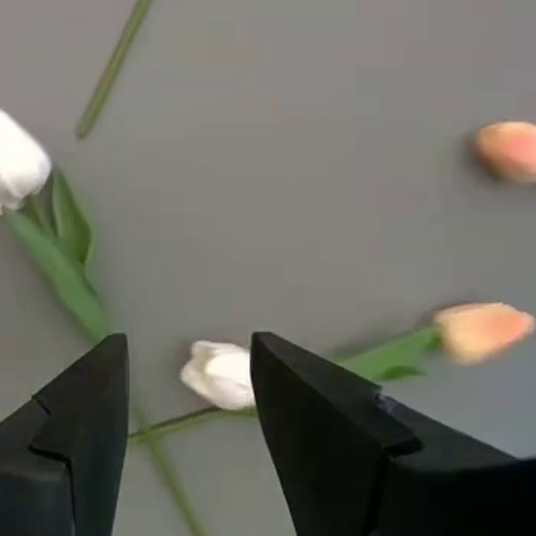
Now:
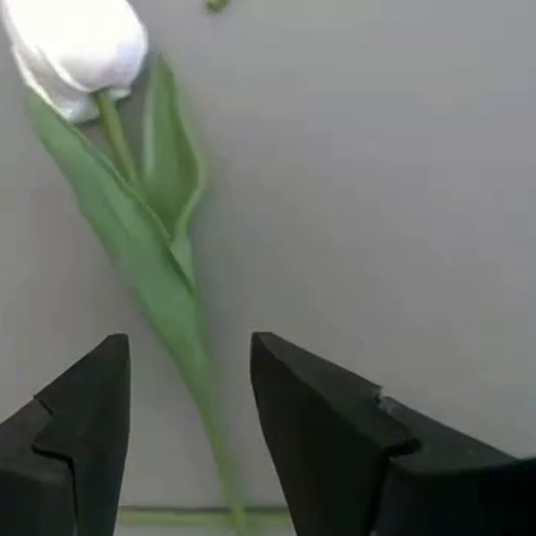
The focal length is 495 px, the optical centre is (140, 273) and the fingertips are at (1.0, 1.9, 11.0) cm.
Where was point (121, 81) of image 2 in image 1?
[39, 186]
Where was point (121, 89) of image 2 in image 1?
[37, 190]
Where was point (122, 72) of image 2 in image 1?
[40, 181]
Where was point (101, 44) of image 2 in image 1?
[29, 171]
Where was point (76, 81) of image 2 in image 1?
[18, 191]
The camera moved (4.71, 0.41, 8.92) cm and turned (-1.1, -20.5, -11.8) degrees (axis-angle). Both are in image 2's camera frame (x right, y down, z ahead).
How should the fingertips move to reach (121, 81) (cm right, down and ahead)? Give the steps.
Match in image 1: (39, 186)
Lens distortion: small
With the camera's turn undone = (39, 186) rotated by (1.1, 20.5, 11.8) degrees = (238, 176)
Shift in x = 238 − 121 = 117 px
Pixels from centre = 238 − 140 = 98 px
Depth = (focal length × move right − pixels from centre × move ahead) ÷ shift = (495 × 4.71 − 98 × 8.92) ÷ 117 = (2331.45 − 874.16) ÷ 117 = 1457.29 ÷ 117 = 12.5 cm
Right of the camera = (x − centre x) × depth ÷ focal length = (121 − 140) × 12.5 ÷ 495 = -0.5 cm
Down from the camera = (y − centre y) × depth ÷ focal length = (81 − 273) × 12.5 ÷ 495 = -4.8 cm
Offset = (right, down, depth) − fingertips = (-0.5, -4.8, 12.5) − (1.0, 1.9, 11.0) = (-1.5, -6.7, 1.5) cm
Is that point where the fingertips would close? no
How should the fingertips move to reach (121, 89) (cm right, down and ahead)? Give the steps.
Match in image 1: (37, 190)
Lens distortion: small
With the camera's turn undone = (37, 190) rotated by (1.1, 20.5, 11.8) degrees = (235, 179)
Shift in x = 235 − 121 = 114 px
Pixels from centre = 235 − 140 = 95 px
Depth = (focal length × move right − pixels from centre × move ahead) ÷ shift = (495 × 4.71 − 95 × 8.92) ÷ 114 = (2331.45 − 847.4) ÷ 114 = 1484.05 ÷ 114 = 13.0 cm
Right of the camera = (x − centre x) × depth ÷ focal length = (121 − 140) × 13.0 ÷ 495 = -0.5 cm
Down from the camera = (y − centre y) × depth ÷ focal length = (89 − 273) × 13.0 ÷ 495 = -4.8 cm
Offset = (right, down, depth) − fingertips = (-0.5, -4.8, 13.0) − (1.0, 1.9, 11.0) = (-1.5, -6.7, 2.0) cm
Is that point where the fingertips would close? no
